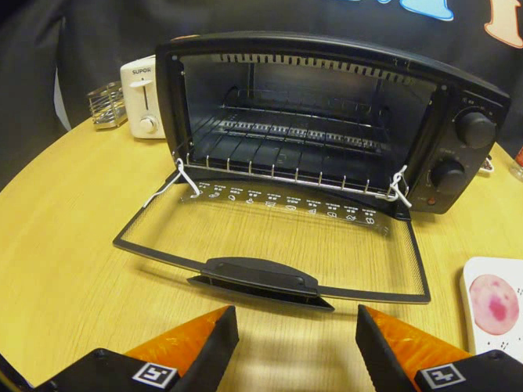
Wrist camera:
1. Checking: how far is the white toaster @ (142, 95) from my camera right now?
~34.9 cm
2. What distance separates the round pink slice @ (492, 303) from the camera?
~14.4 cm
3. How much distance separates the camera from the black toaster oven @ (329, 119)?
~39.1 cm
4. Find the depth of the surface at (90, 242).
~24.5 cm
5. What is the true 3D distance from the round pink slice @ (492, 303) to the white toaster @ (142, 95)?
~56.7 cm
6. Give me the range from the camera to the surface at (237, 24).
~49.6 cm
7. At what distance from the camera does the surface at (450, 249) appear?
~21.9 cm
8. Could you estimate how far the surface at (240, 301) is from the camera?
~19.1 cm
